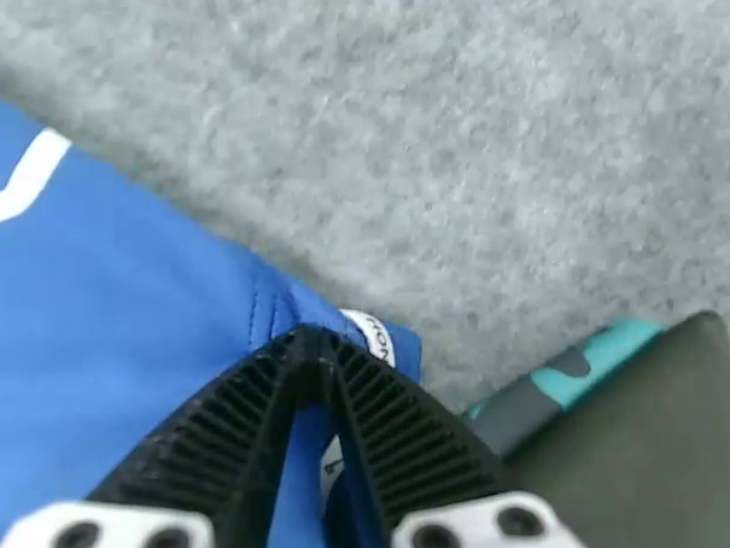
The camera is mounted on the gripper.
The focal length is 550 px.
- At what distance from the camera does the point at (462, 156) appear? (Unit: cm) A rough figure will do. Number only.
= 12
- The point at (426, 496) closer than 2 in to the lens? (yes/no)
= no
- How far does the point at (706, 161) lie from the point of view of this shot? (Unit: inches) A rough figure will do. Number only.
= 5
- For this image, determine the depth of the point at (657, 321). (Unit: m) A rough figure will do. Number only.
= 0.14
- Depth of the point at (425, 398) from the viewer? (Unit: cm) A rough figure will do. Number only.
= 11
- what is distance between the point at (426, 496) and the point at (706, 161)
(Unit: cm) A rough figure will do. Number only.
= 10
